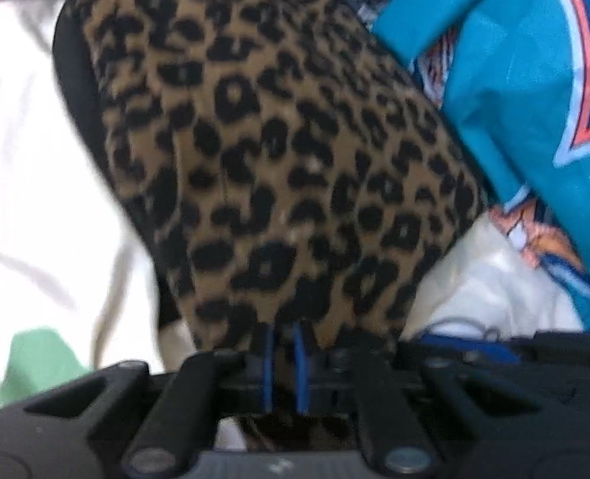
the spot at pixel (350, 313) depth from viewpoint - 174 mm
the spot at pixel (295, 9) vs the spot at pixel (203, 305) depth delta - 62 mm
distance from the spot at pixel (17, 262) to the spot at pixel (490, 198) - 314 mm
